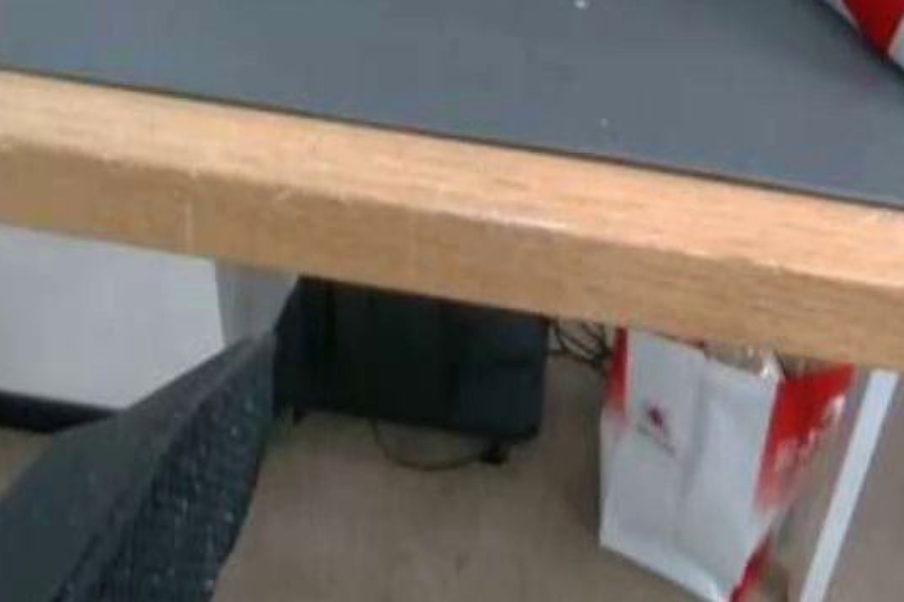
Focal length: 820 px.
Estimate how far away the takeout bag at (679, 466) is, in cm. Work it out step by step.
Physical size: about 26.8 cm
Edge pixels: (600, 451), (799, 490)
Apparent size = sqrt((799 - 600)^2 + (490 - 451)^2) = 203 px
Depth = focal length * physical size / apparent size = 820 * 26.8 / 203 = 108.3 cm
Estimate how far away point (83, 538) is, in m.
0.081
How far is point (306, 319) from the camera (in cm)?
134.9
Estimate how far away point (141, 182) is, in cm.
22.7
